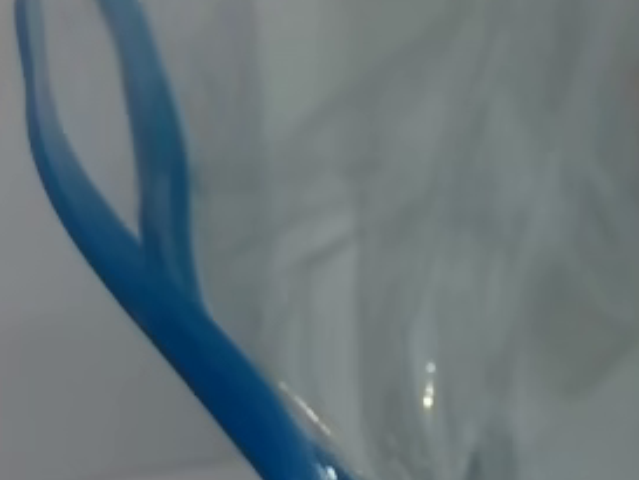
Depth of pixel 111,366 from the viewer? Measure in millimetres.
approx. 744 millimetres

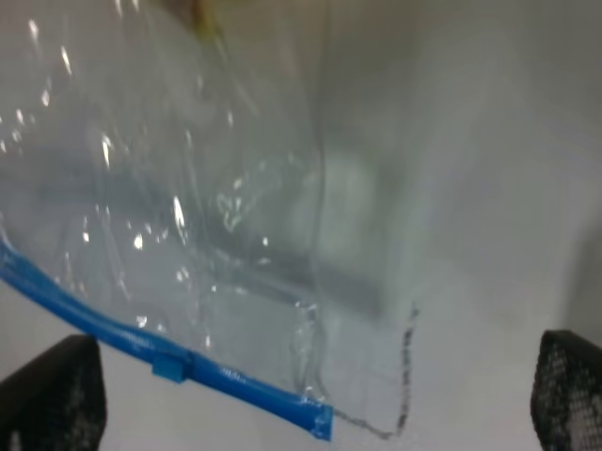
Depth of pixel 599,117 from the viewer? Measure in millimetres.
approx. 117 millimetres

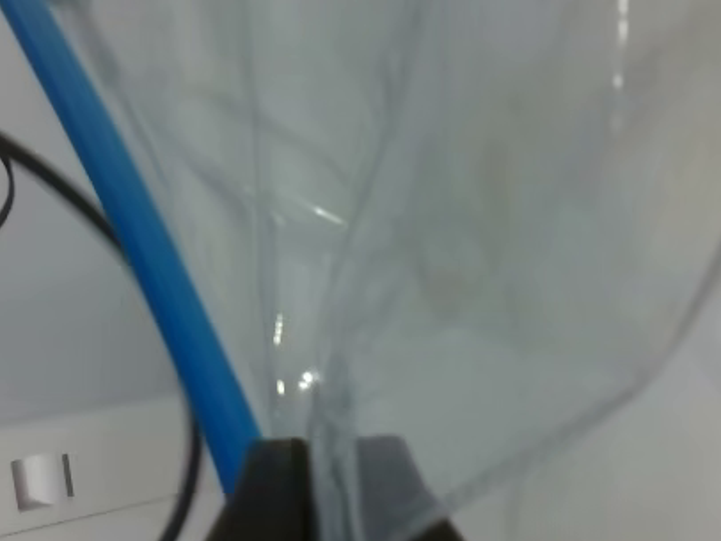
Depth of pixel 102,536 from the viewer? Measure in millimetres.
approx. 956 millimetres

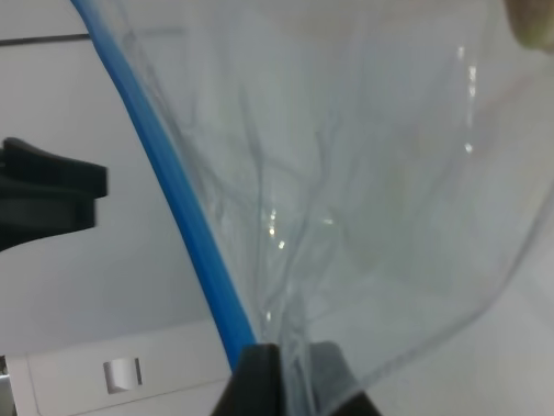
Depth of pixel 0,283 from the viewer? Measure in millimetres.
approx. 688 millimetres

